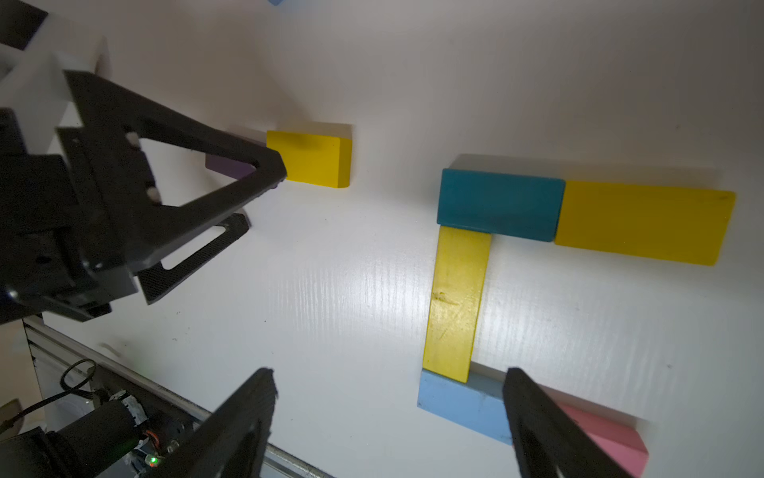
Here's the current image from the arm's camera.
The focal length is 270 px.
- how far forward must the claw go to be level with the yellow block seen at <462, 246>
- 7.4cm
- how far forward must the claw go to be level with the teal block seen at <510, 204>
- 6.9cm
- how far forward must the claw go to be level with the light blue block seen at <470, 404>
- 4.3cm
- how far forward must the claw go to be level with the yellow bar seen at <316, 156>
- 11.5cm
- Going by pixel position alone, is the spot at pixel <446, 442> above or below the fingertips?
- below
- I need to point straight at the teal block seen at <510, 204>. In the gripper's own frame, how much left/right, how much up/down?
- 6.4cm to the right, then 3.9cm up
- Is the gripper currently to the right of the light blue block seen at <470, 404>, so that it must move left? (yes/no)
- no
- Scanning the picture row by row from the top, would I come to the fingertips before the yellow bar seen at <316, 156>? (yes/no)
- no
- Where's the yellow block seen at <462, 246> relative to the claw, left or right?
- right
